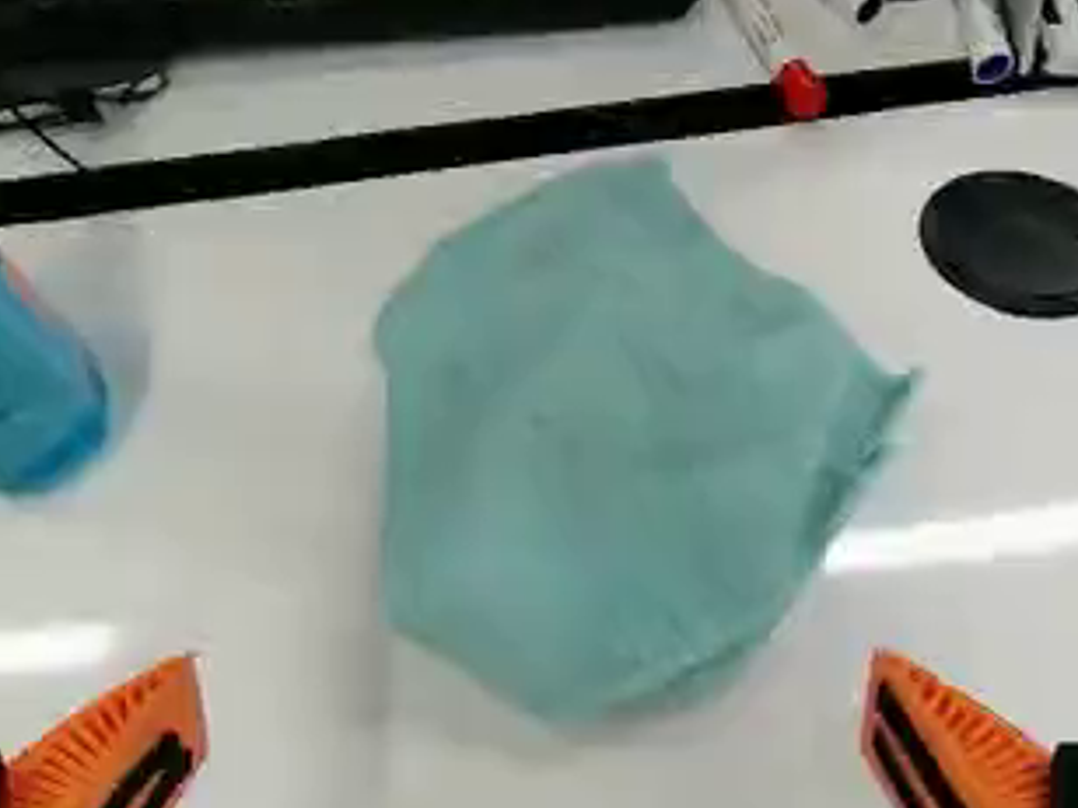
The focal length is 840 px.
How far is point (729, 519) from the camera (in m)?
0.293
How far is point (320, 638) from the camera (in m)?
0.310
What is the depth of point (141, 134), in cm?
43.4
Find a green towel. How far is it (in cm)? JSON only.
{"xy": [614, 445], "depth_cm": 30.1}
